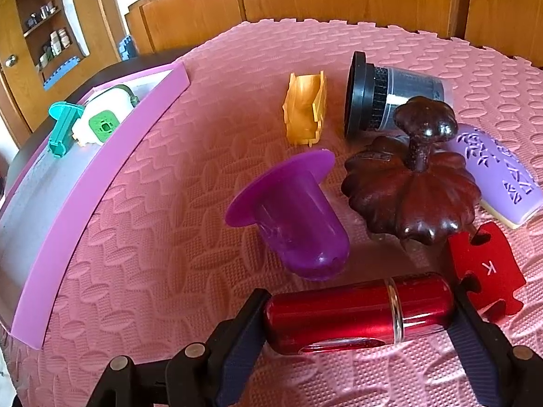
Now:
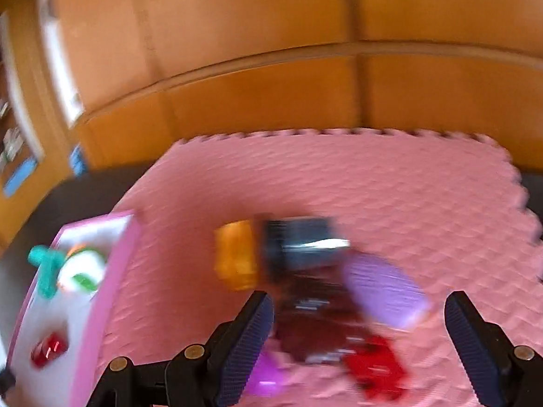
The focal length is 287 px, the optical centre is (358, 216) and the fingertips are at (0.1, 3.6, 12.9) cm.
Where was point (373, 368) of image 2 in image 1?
[482, 262]
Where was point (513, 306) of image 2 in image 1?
out of view
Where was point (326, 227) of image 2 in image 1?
[433, 85]
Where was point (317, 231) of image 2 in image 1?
[423, 86]
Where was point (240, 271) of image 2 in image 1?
[303, 125]
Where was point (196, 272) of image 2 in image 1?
[243, 125]
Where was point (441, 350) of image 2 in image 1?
out of view
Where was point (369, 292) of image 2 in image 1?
[480, 162]
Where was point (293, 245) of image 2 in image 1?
[387, 95]
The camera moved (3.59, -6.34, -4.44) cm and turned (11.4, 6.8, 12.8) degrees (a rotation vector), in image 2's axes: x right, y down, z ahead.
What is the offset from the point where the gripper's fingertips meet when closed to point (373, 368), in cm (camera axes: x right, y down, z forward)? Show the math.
Same point in image 1: (482, 262)
Lens distortion: significant, but it mostly cancels in the depth
Without the rotation = (482, 262) rotated by (-11.4, -6.8, -12.8) degrees = (461, 294)
Shift in x = 461 - 373 = 88 px
Pixels from centre = 461 - 358 = 103 px
Depth = (focal length × move right - pixels from centre × move ahead) / shift = (287 × 3.59 - 103 × (-4.44)) / 88 = (1030.33 - (-457.32)) / 88 = 1487.65 / 88 = 16.9 cm
Right of the camera ≈ 1.0 cm
Down from the camera ≈ 10.0 cm
Offset = (right, down, depth) - fingertips = (1.0, 10.0, 16.9) - (0.1, 3.6, 12.9) = (0.9, 6.4, 4.0) cm
Would the fingertips close on that exact spot? no
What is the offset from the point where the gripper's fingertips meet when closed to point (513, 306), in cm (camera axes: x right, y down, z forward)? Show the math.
Same point in image 1: out of view, so can't triangulate
Depth ≈ 20.1 cm
Right of the camera ≈ 12.6 cm
Down from the camera ≈ 7.3 cm
Offset = (right, down, depth) - fingertips = (12.6, 7.3, 20.1) - (0.1, 3.6, 12.9) = (12.5, 3.7, 7.2) cm
Would the fingertips close on that exact spot? no
